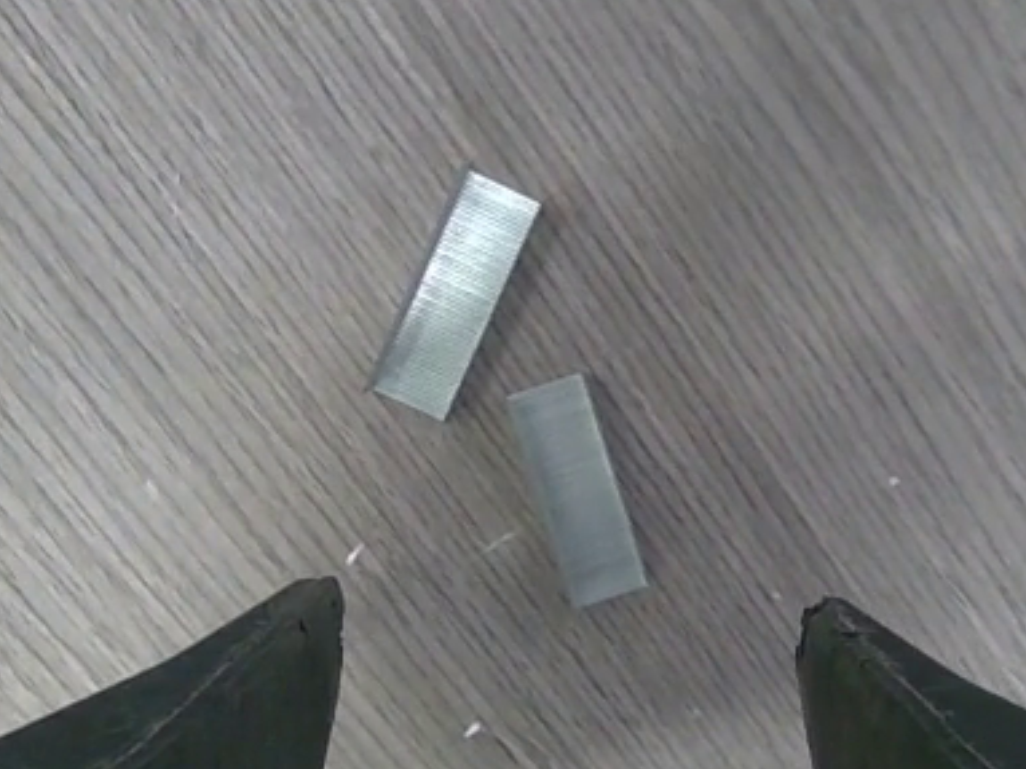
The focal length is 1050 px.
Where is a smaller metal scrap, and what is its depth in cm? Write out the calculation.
Location: (566, 459)
Opposite edges: (543, 387), (609, 599)
Apparent size = sqrt((609 - 543)^2 + (599 - 387)^2) = 222 px
Actual size ≈ 3.5 cm
Distance from the camera = focal length * actual size / apparent size = 1050 * 3.5 / 222 = 16.6 cm
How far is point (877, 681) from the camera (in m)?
0.11
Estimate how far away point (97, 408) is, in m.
0.16
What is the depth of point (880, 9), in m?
0.15
